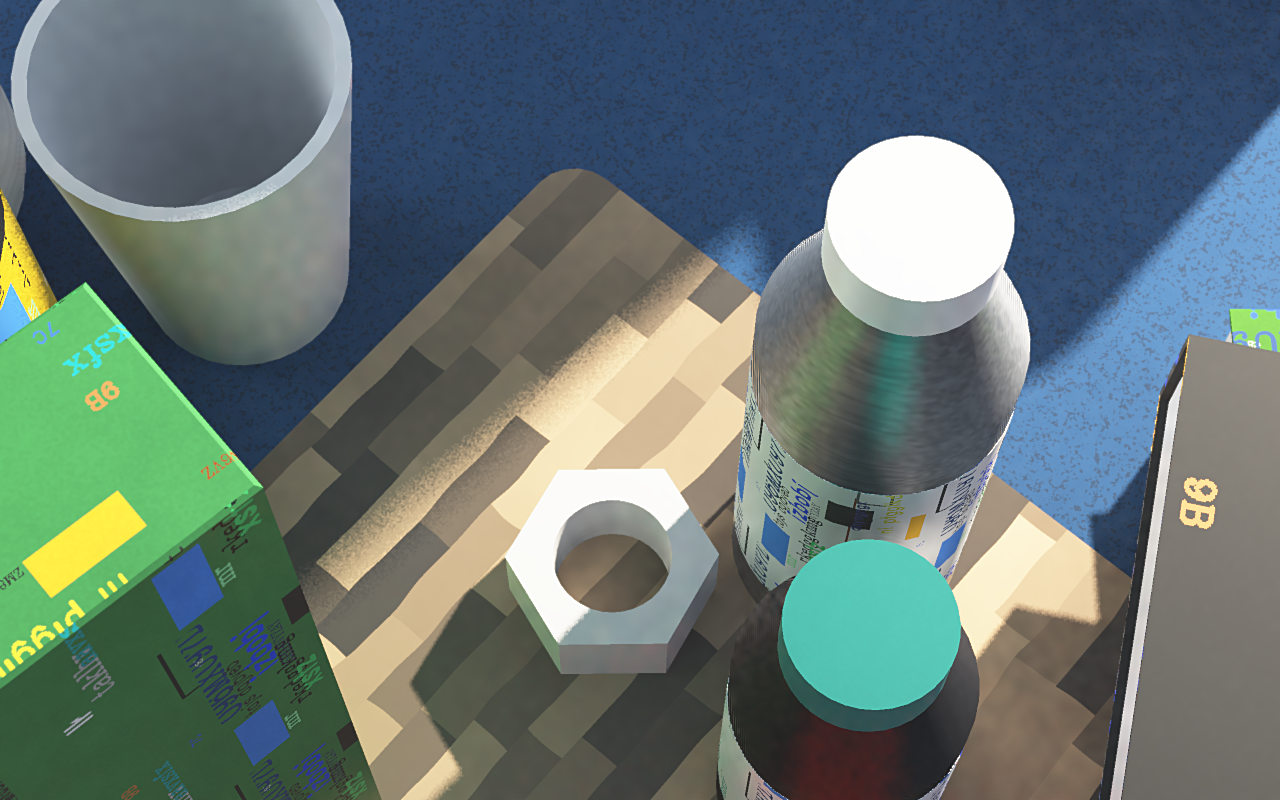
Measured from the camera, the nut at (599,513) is 50.7 cm away.
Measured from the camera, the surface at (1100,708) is 50.4 cm away.
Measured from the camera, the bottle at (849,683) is 39.6 cm away.
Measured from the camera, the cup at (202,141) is 53.2 cm away.
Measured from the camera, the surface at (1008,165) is 55.7 cm away.
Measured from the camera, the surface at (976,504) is 46.3 cm away.
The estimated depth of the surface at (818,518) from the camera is 44.7 cm.
